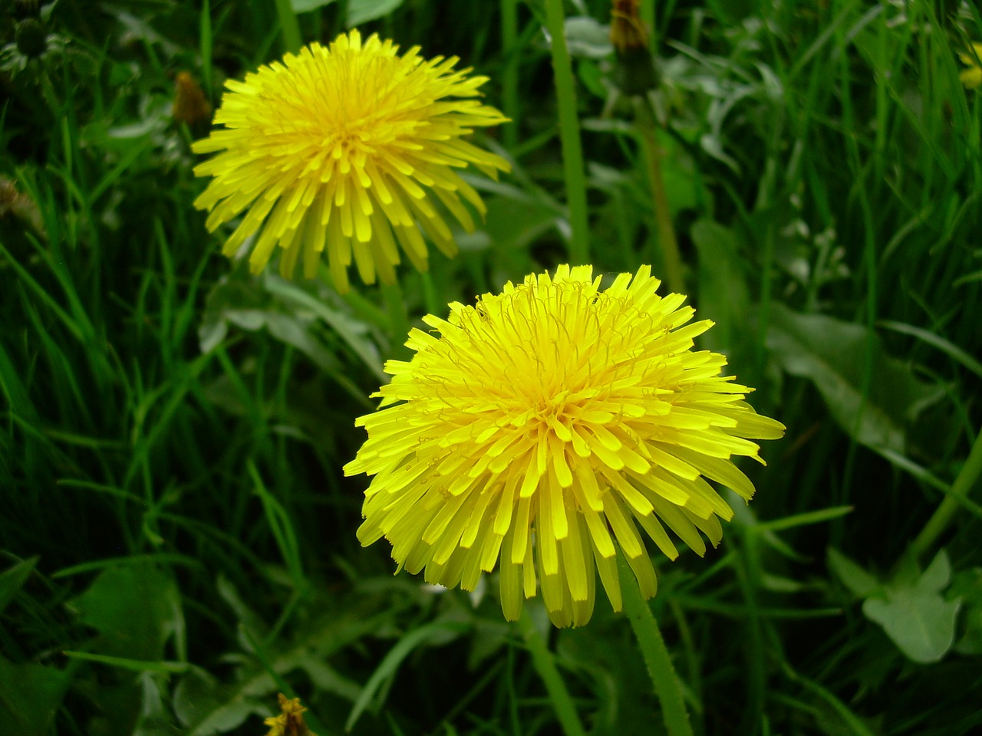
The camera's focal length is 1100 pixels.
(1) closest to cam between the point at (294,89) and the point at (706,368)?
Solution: The point at (706,368).
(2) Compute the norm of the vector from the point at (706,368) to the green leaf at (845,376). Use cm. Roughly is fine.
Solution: ~5 cm.
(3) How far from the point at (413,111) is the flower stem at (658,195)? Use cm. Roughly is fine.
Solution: ~4 cm.
